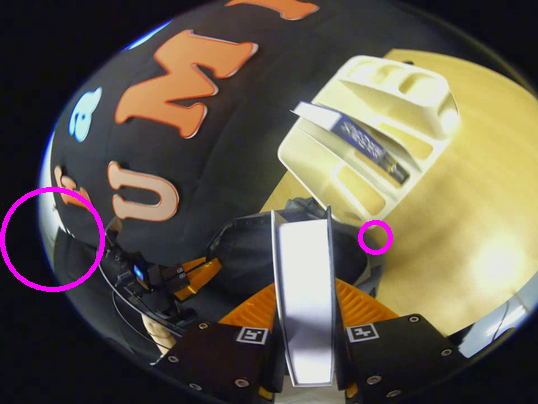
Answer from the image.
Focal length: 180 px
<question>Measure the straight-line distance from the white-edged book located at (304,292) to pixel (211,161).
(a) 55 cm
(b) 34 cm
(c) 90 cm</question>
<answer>a</answer>
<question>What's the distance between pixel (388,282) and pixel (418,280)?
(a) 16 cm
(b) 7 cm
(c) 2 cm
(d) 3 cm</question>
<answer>b</answer>
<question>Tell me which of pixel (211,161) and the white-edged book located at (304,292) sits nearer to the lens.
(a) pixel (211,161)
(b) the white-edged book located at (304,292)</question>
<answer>b</answer>
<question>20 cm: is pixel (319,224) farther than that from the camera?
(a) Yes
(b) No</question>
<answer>b</answer>
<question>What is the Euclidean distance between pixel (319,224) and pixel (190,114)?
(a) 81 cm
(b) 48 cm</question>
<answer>b</answer>
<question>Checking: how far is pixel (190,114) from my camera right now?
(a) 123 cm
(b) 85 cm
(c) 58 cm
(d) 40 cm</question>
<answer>d</answer>
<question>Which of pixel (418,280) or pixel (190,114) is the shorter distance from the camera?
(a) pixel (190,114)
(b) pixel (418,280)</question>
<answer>b</answer>
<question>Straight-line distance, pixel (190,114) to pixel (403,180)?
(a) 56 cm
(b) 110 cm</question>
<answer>a</answer>
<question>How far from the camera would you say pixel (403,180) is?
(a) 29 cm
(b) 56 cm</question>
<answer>a</answer>
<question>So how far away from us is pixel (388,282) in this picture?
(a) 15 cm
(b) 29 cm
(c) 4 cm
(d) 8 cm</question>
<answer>b</answer>
